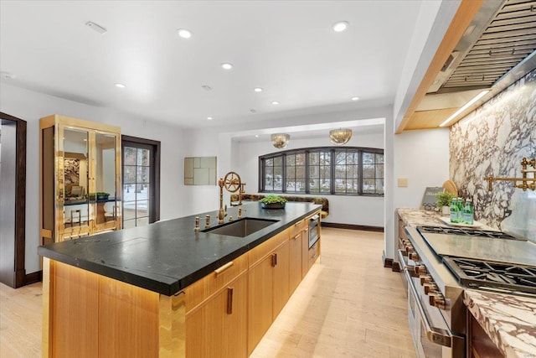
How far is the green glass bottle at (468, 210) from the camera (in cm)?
206.6
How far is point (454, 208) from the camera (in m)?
2.18
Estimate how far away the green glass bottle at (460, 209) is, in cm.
215.0
